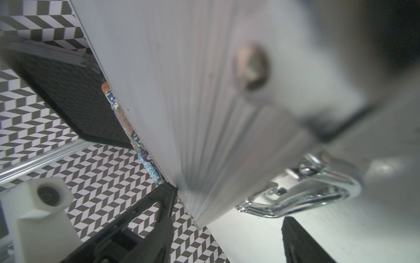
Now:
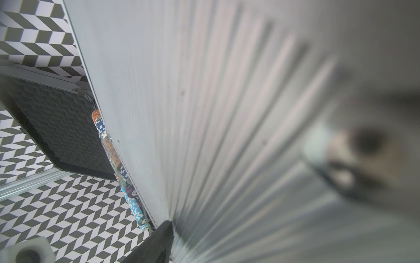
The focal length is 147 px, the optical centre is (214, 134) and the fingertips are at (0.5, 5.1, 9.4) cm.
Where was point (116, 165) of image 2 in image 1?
[130, 133]
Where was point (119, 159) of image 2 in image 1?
[131, 127]
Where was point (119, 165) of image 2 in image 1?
[132, 132]
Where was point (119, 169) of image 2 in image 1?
[132, 136]
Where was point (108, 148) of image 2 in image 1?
[121, 118]
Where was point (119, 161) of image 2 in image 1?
[132, 129]
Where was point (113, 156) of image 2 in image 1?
[126, 125]
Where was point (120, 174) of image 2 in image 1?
[134, 140]
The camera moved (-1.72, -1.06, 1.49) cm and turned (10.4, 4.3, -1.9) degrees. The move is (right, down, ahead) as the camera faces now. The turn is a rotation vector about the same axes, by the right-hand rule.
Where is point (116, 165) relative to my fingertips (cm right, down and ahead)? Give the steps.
Match in image 1: (130, 133)
Lens distortion: small, but non-square pixels can throw off triangulation
Estimated depth ≈ 25.3 cm
Right of the camera ≈ -16.8 cm
Down from the camera ≈ 5.0 cm
Offset = (right, down, depth) - fingertips = (-16.8, 5.0, 25.3) - (0.5, 5.1, 9.4) = (-17.3, -0.1, 15.9) cm
Between the fingers? no
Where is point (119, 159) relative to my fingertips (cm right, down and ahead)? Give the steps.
Match in image 1: (131, 127)
Lens distortion: small
Corrected for the turn = (131, 127) rotated by (-10.4, -4.3, 1.9) degrees = (115, 151)
Shift in y = 151 - 159 = -8 px, too small to triangulate
Estimated depth ≈ 25.2 cm
Right of the camera ≈ -16.3 cm
Down from the camera ≈ 4.0 cm
Offset = (right, down, depth) - fingertips = (-16.3, 4.0, 25.2) - (0.5, 5.1, 9.4) = (-16.8, -1.1, 15.8) cm
Between the fingers? no
